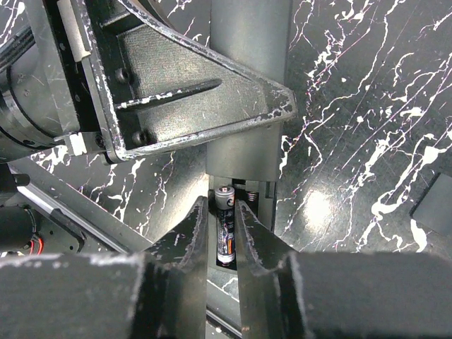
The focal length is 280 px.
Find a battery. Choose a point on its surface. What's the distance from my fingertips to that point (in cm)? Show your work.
Where the fingertips would meet: pixel (225, 208), depth ~ 14.9 cm
Battery: pixel (224, 194), depth ~ 14.1 cm
Ahead = object depth - fingertip depth = 14.1 - 14.9 = -0.8 cm
Right of the fingertips ~ 0.0 cm
Down from the fingertips ~ -0.8 cm
Total distance = sqrt(ahead**2 + right**2 + down**2) = sqrt((-0.8)**2 + 0.0**2 + (-0.8)**2) = 1.1 cm
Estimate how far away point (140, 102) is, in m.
0.12
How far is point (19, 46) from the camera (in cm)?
13.2
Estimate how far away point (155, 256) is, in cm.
7.4
